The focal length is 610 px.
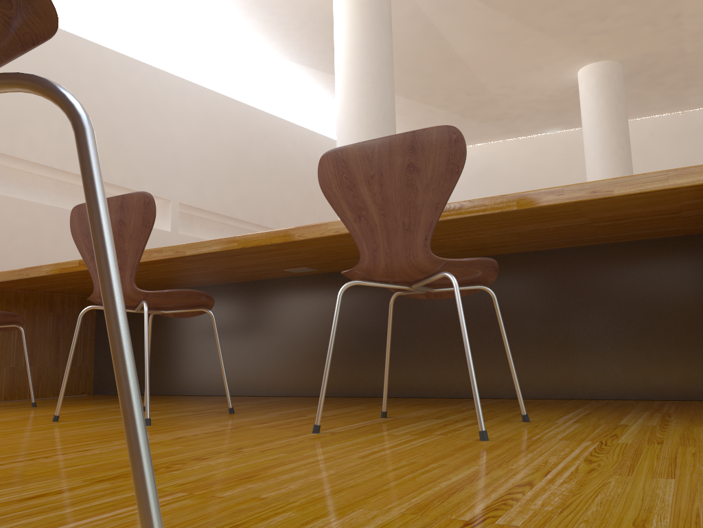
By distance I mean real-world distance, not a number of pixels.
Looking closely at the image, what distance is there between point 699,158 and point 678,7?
2.45 meters

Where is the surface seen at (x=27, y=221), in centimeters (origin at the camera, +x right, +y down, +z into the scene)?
(-205, -27, 385)

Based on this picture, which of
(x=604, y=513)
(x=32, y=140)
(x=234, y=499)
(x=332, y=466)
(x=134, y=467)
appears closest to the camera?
(x=134, y=467)

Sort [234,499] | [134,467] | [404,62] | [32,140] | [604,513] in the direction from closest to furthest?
[134,467]
[604,513]
[234,499]
[32,140]
[404,62]

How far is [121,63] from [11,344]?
247 cm

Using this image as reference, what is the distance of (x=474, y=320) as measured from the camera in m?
2.43

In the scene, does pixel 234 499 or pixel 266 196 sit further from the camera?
pixel 266 196

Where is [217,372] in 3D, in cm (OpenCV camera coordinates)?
(-67, 54, 304)

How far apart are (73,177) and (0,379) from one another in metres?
1.73

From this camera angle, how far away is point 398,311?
2595 mm

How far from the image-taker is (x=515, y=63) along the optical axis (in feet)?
20.0

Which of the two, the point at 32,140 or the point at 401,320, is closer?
the point at 401,320

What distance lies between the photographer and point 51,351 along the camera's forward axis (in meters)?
3.27

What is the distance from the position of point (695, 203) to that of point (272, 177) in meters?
4.94

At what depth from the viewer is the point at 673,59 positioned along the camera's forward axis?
6.02 meters

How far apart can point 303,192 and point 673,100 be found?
14.1 ft

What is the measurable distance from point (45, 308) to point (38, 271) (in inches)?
27.0

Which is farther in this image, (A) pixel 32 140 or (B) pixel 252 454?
(A) pixel 32 140

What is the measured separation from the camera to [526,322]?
7.64ft

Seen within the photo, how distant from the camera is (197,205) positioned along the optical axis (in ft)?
17.1

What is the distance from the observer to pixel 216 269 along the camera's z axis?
261 centimetres

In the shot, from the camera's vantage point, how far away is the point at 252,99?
20.5ft

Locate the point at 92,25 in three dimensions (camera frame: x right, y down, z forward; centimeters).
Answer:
(-195, -179, 458)
